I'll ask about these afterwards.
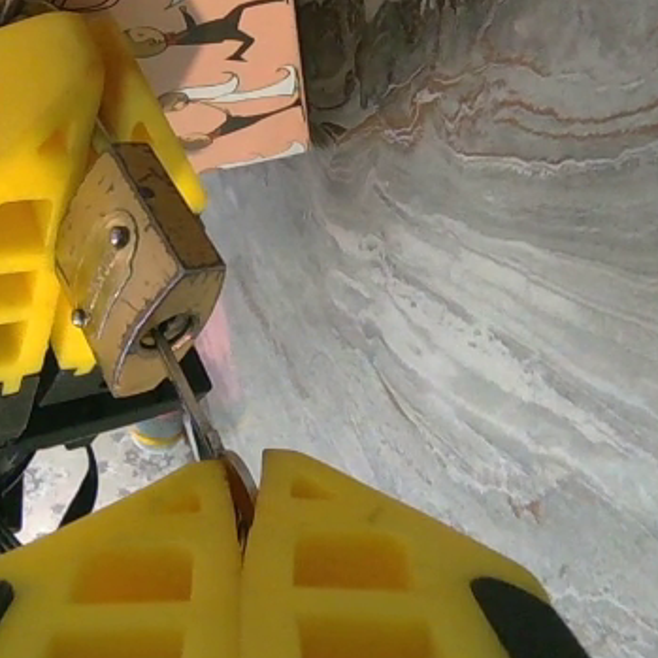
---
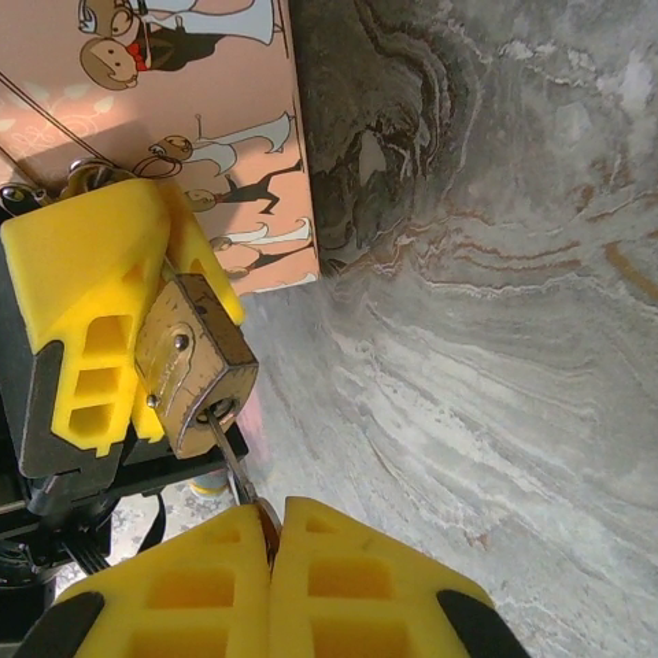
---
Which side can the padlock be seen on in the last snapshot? left
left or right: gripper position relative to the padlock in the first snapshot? right
